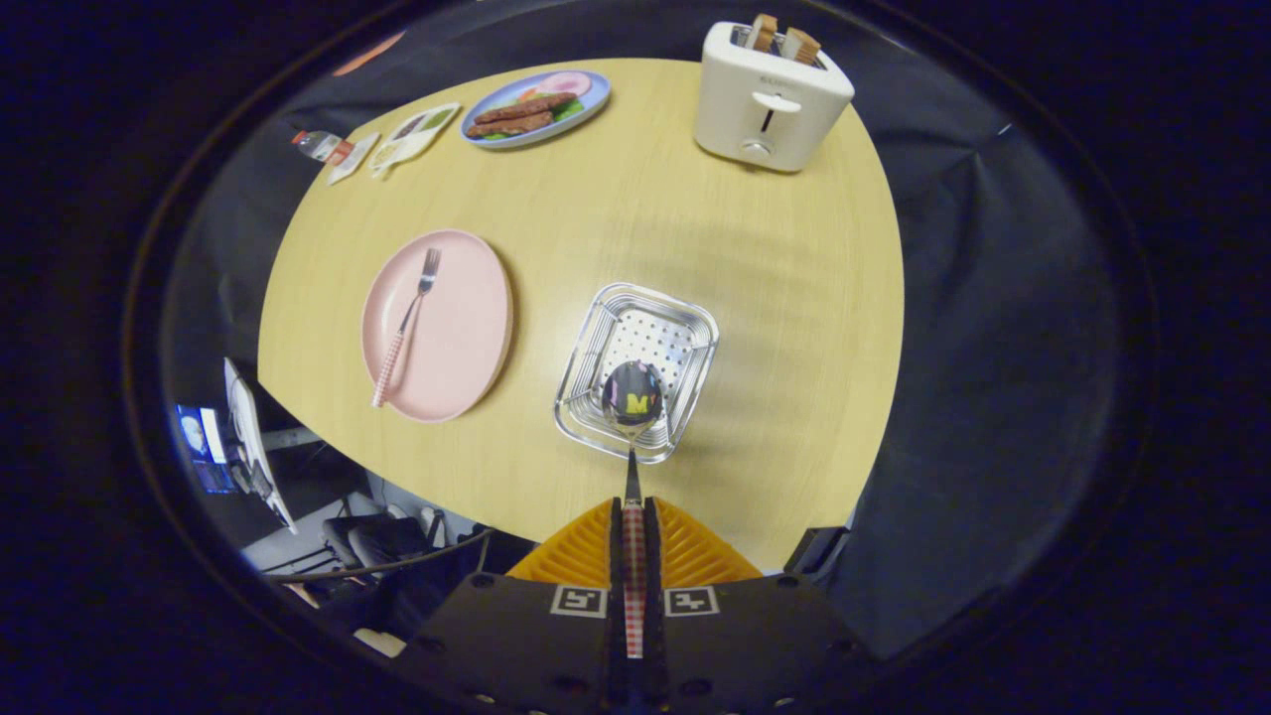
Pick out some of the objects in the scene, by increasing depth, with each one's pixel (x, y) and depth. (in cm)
1. silver metal basket: [624, 322]; 26.5 cm
2. pink plate: [455, 345]; 27.6 cm

